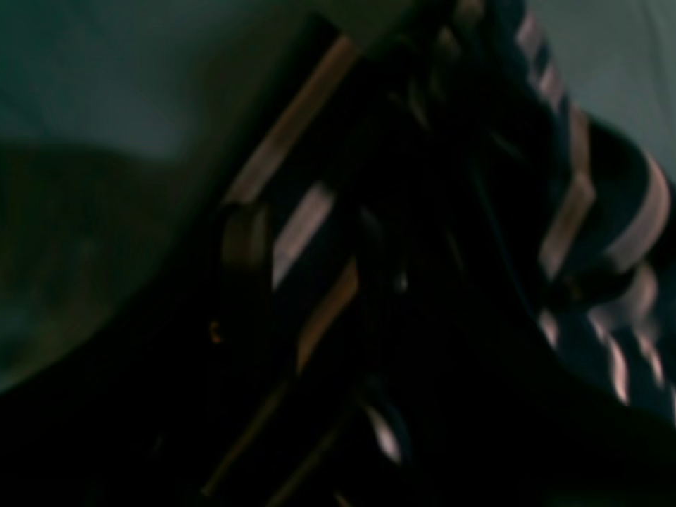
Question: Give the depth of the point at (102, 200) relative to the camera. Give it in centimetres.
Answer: 16.1 centimetres.

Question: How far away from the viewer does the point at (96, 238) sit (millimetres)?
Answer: 163 millimetres.

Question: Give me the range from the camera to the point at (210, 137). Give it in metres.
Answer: 0.165 metres.

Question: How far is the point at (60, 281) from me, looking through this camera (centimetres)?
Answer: 16.3 centimetres.

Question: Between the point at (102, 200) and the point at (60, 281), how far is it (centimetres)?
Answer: 4.1 centimetres.

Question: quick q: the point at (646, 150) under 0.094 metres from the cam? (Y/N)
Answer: N.

